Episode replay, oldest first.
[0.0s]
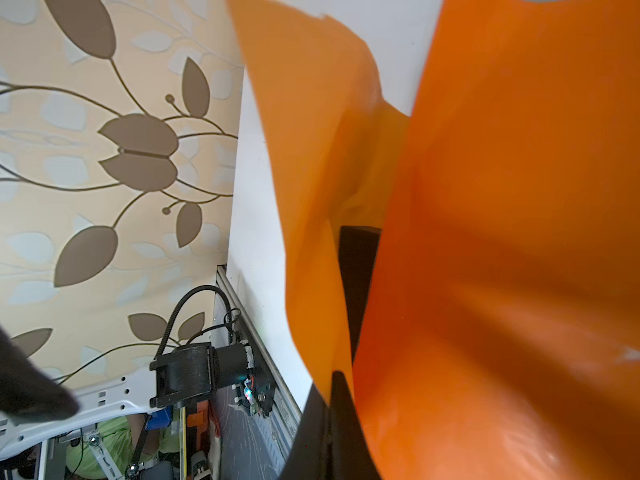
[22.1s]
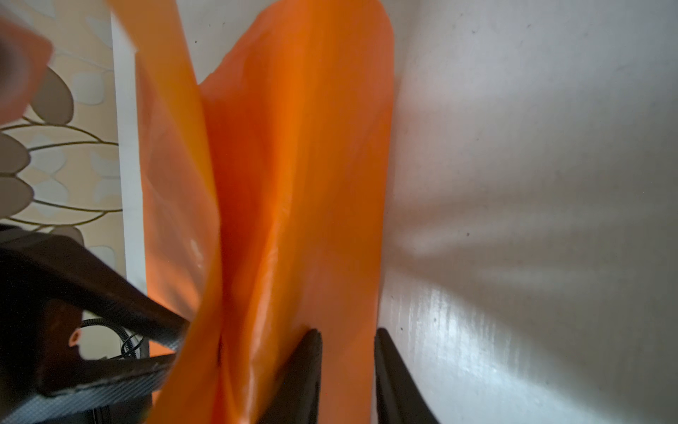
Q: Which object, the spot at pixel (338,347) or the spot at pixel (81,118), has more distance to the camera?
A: spot at pixel (81,118)
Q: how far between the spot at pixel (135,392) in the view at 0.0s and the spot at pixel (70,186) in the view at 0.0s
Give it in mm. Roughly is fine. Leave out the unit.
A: 405
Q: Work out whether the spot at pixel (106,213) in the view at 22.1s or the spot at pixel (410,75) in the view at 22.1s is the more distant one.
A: spot at pixel (106,213) in the view at 22.1s
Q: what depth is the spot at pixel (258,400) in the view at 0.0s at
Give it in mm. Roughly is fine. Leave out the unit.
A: 459
